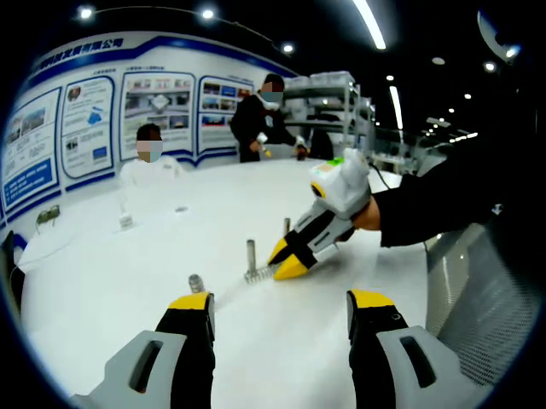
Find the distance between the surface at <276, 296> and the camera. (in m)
0.218 meters

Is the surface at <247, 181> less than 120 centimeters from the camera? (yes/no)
yes

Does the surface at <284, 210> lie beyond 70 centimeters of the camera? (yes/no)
no

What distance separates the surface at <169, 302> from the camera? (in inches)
7.3 inches

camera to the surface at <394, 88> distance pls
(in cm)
330.9 centimeters

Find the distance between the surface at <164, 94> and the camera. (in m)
1.466 meters

